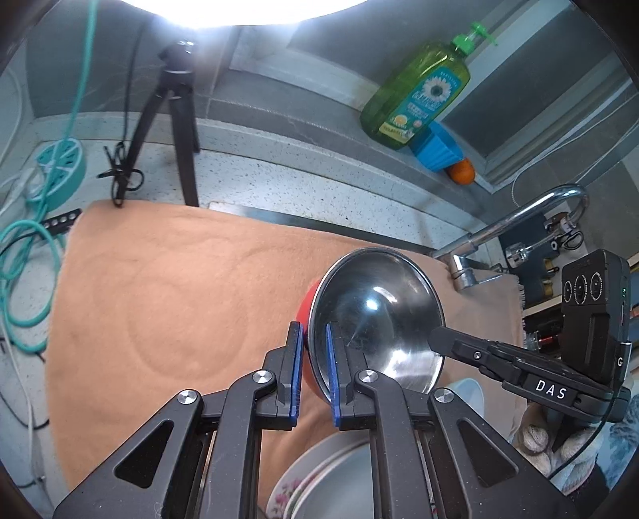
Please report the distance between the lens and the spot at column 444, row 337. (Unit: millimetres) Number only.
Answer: 148
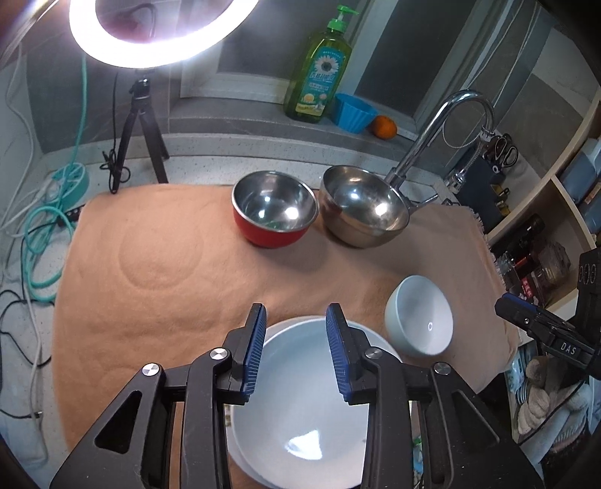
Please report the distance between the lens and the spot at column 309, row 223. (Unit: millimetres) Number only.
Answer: 271
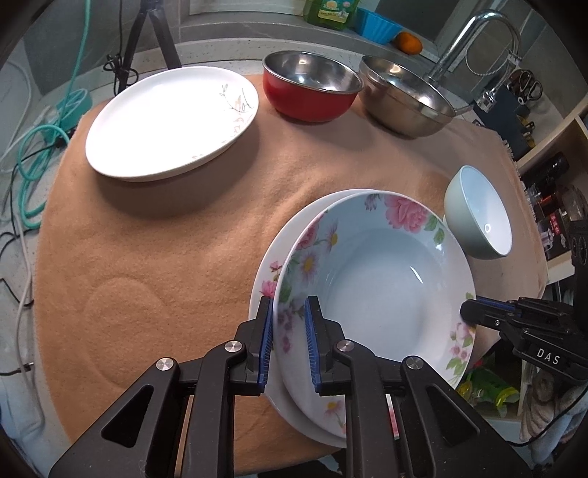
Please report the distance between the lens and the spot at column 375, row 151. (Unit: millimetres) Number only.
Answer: 228
